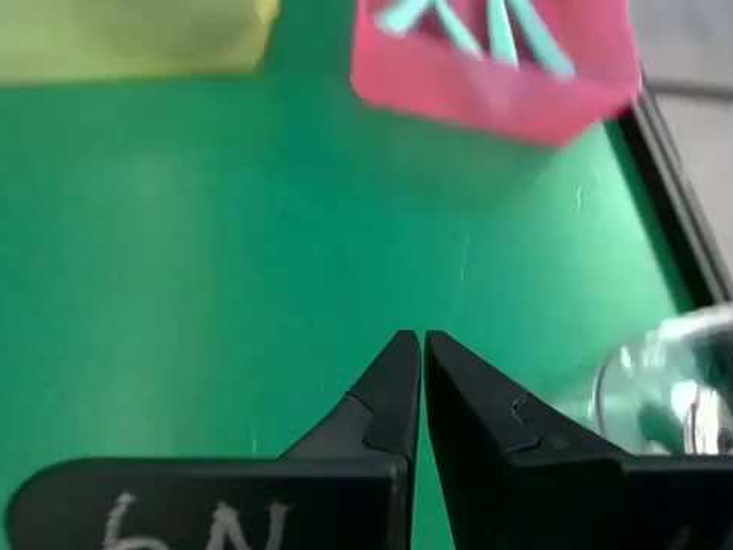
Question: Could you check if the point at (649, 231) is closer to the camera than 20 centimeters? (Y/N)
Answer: N

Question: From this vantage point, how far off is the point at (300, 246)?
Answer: I'd say 28.5 centimeters.

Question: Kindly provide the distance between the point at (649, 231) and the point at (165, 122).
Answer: Roughly 33.1 centimeters in a straight line.

